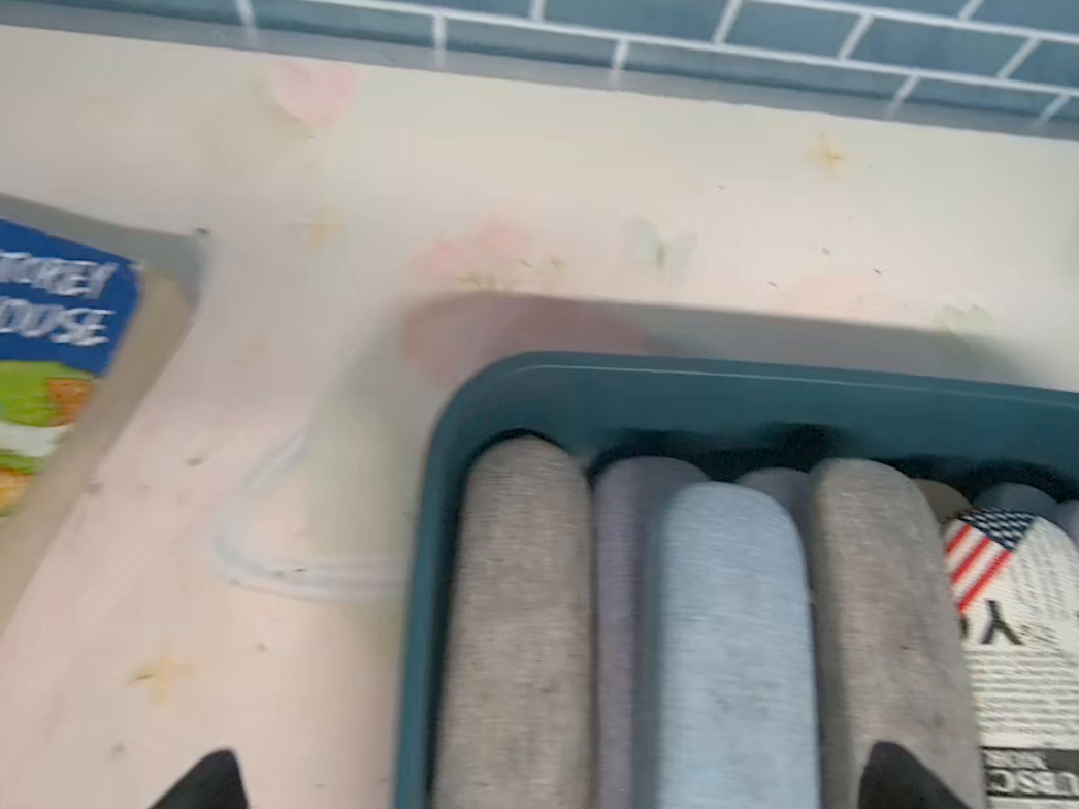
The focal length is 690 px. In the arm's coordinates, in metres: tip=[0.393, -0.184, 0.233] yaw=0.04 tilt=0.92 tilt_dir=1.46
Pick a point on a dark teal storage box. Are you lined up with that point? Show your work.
Dark teal storage box: at (721, 414)
Spot straight below the gripper: (462, 719)
Offset right in the image ~ 0.114 m
Offset up in the image ~ 0.120 m
Image right, in the arm's axes = (cos(yaw), sin(yaw)) = (cos(0.04), sin(0.04)) = (0.999, 0.040)
Image up, in the arm's axes = (-sin(yaw), cos(yaw)) = (-0.040, 0.999)
Move = offset right * image right + offset up * image up = 0.114 * (0.999, 0.040) + 0.120 * (-0.040, 0.999) = (0.109, 0.124) m
Target = tip + move = (0.393, -0.184) + (0.109, 0.124) = (0.502, -0.060) m
Distance to move = sqrt(0.109**2 + 0.124**2) = 0.165 m
Lined up (within 0.02 m)? 0.165 >= 0.02, so no
